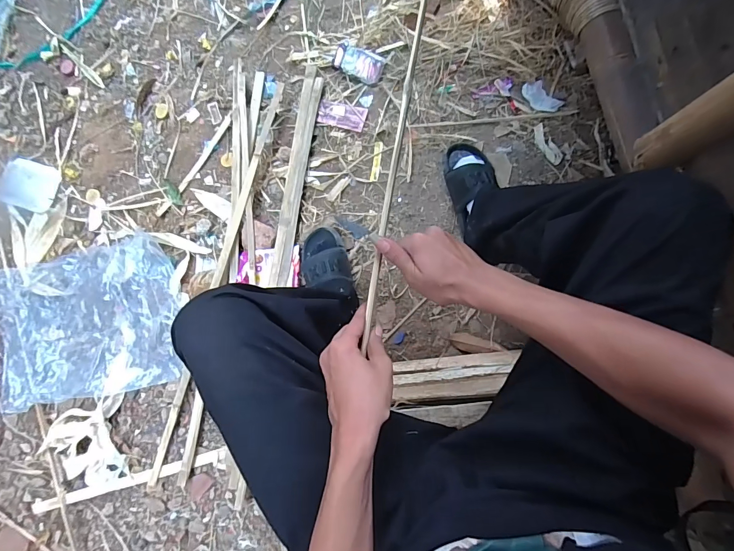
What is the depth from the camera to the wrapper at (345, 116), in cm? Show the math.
Edges: (318, 111), (365, 121)
Physical size parallel to the image plane ~ 11.4 cm
Size in the image = sqrt((365 - 318)**2 + (121 - 111)**2) = 48 px
Focal length ~ 380 px
Depth = focal length * physical size / size in the image = 380 * 11.4 / 48 = 90.2 cm
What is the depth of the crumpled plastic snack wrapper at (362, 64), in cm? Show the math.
Edges: (336, 52), (381, 74)
Physical size parallel to the image plane ~ 12.1 cm
Size in the image = sqrt((381 - 336)**2 + (74 - 52)**2) = 50 px
Depth = focal length * physical size / size in the image = 380 * 12.1 / 50 = 92.0 cm
